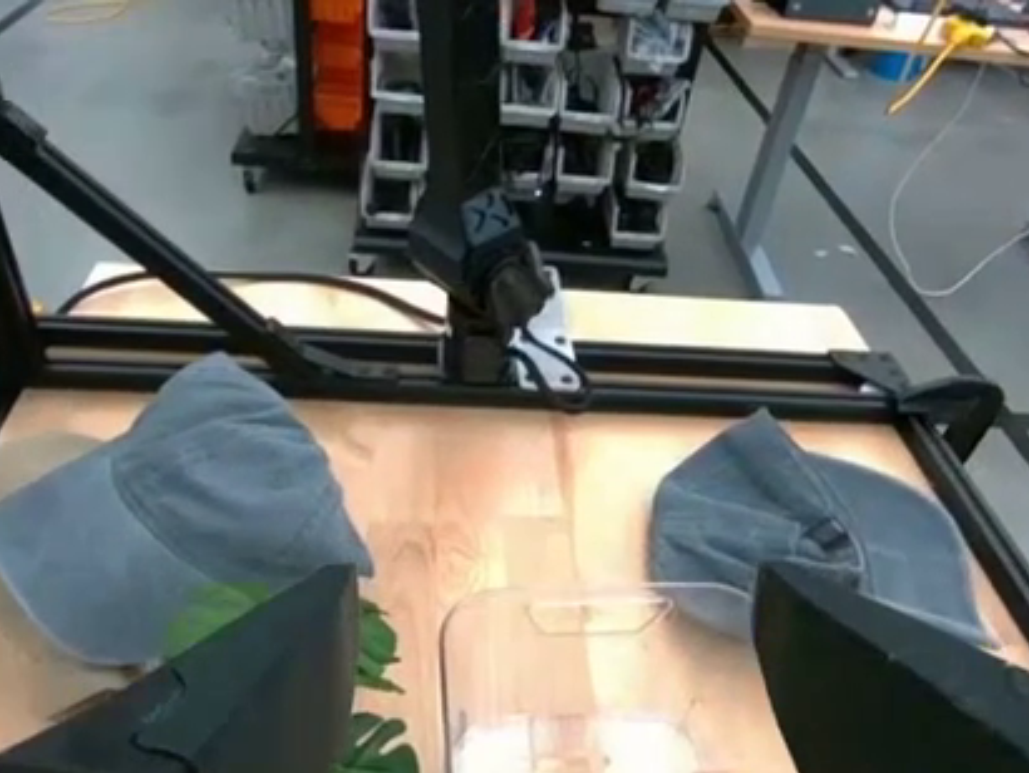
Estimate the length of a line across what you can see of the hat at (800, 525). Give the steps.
True size ≈ 21.8 cm
Opposite edges: (651, 521), (954, 530)
Apparent size = √((954 − 651)² + (530 − 521)²) = 303 px
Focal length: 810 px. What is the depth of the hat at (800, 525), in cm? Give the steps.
Depth = focal length × true size ÷ apparent size = 810 × 21.8 ÷ 303 = 58.3 cm
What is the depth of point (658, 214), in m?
2.33
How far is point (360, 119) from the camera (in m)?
2.56
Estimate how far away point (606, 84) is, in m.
2.13
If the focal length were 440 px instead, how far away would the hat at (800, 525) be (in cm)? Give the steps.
Depth = focal length × true size ÷ apparent size = 440 × 21.8 ÷ 303 = 31.7 cm
